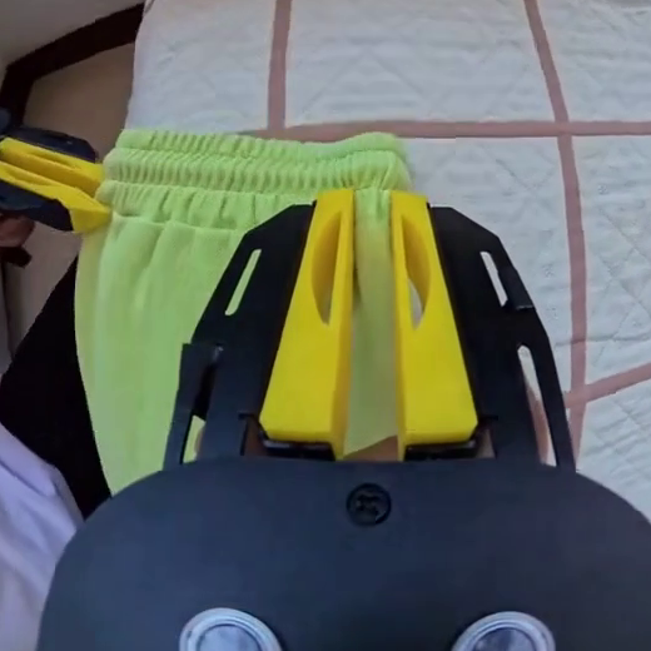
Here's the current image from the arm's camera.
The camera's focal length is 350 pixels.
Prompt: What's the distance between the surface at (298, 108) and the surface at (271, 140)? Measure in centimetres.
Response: Somewhere around 2.8 centimetres.

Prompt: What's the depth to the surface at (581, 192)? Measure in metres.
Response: That's 0.174 metres.

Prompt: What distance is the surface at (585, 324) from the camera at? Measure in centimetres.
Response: Depth: 18.6 centimetres.

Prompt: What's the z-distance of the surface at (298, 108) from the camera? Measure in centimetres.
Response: Close to 19.1 centimetres.

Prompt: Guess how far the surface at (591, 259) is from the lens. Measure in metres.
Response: Roughly 0.180 metres from the viewpoint.

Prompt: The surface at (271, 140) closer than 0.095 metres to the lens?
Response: no

